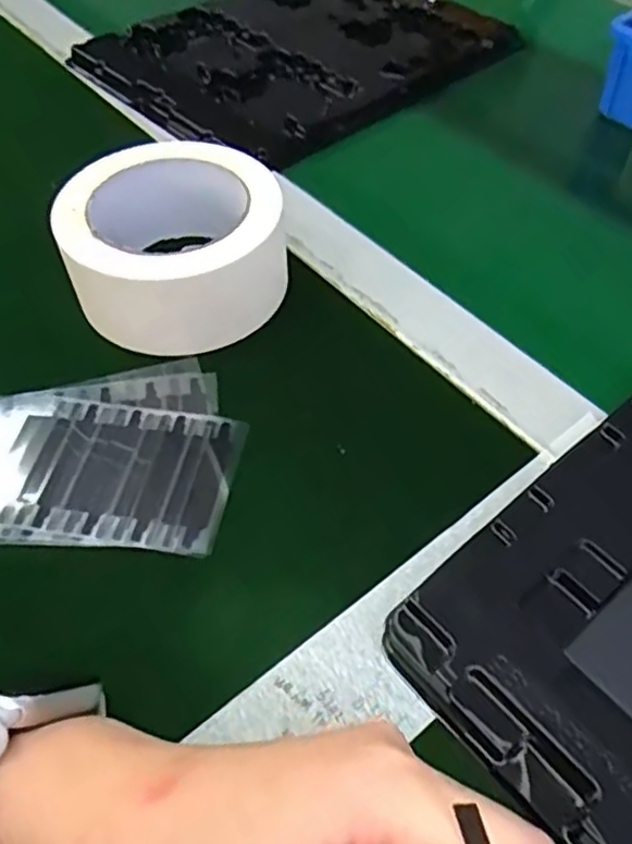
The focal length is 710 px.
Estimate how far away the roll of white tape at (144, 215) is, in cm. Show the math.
Edge pixels: (57, 248), (287, 248)
Actual span: about 12.2 cm
Span in pixels = 287 - 57 = 230 px
Distance = focal length * actual span / span in pixels = 710 * 12.2 / 230 = 37.7 cm
